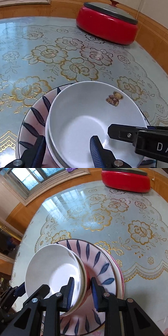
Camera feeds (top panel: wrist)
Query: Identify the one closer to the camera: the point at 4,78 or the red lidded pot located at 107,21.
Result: point at 4,78
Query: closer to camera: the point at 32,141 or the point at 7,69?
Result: point at 32,141
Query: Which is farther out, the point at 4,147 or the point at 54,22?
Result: point at 54,22
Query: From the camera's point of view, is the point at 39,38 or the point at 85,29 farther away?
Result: point at 85,29
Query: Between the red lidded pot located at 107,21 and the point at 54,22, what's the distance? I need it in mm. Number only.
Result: 312
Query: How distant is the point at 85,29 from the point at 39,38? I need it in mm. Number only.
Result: 224
